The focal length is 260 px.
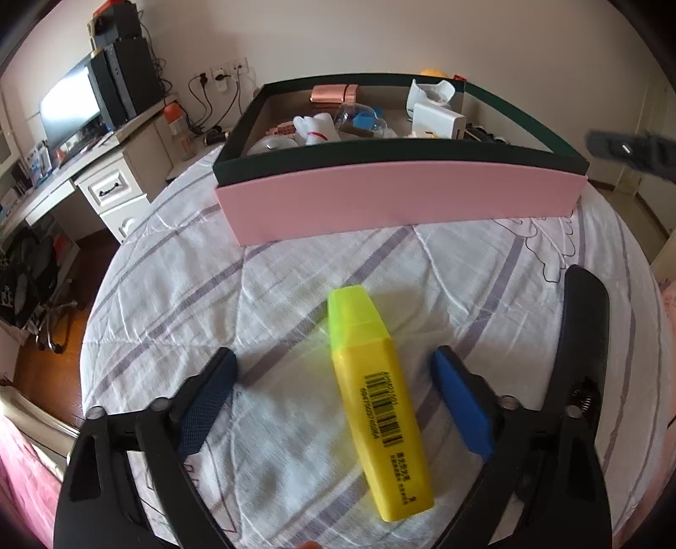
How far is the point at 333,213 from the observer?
0.486ft

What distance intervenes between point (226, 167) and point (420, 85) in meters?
0.25

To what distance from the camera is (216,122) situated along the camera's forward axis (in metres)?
1.01

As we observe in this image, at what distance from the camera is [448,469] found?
76 mm

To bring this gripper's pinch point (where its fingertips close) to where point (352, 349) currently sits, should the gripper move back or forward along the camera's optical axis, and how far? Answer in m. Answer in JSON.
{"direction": "back", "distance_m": 0.032}

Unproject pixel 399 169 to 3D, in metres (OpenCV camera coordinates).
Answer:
(0.037, -0.058, 0.128)

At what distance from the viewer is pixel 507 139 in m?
0.22

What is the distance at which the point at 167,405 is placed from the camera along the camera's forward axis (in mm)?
66

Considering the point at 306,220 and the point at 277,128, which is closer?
the point at 306,220

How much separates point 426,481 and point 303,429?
5.4 cm

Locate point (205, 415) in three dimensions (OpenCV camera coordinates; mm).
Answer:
(-46, 50, 77)

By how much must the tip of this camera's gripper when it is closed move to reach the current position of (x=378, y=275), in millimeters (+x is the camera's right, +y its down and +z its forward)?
(25, -36, 7)

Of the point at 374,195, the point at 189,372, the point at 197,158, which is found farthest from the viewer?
the point at 197,158

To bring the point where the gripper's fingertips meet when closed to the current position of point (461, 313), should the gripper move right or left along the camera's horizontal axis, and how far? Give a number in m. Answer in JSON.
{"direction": "right", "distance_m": 0.066}

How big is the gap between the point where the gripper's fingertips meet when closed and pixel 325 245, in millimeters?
58

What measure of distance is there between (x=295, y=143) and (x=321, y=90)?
0.15 m

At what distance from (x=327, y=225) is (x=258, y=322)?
70mm

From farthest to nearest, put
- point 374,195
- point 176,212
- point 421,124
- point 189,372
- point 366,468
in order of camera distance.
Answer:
1. point 421,124
2. point 176,212
3. point 374,195
4. point 189,372
5. point 366,468

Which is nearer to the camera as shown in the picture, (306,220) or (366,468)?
(366,468)

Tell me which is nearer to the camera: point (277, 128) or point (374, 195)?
point (374, 195)

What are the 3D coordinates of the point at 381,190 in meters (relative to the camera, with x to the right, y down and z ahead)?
(0.028, -0.049, 0.138)

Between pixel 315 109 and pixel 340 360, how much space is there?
0.28 m

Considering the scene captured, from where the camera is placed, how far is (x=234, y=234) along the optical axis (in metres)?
0.15

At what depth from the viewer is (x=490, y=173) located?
13.0 centimetres

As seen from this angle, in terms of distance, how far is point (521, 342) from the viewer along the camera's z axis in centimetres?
10.5

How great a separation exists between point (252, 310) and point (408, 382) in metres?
0.08

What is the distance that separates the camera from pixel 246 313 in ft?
0.42
